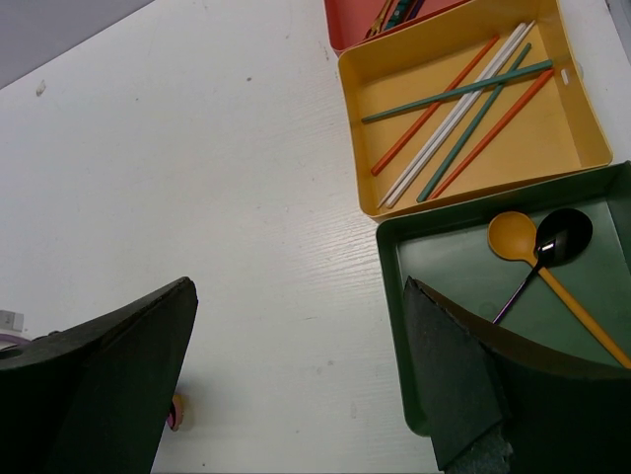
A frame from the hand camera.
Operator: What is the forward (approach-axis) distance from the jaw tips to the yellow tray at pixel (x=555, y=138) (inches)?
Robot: about 8.7 inches
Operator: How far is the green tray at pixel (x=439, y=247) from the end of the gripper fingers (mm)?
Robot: about 266 millimetres
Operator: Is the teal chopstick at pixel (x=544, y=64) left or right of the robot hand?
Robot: right
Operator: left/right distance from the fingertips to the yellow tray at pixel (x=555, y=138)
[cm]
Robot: right by 22.8 centimetres
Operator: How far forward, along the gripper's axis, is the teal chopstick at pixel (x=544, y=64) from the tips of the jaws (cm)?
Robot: about 27.7 centimetres
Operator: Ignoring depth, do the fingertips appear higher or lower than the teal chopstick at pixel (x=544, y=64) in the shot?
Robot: lower
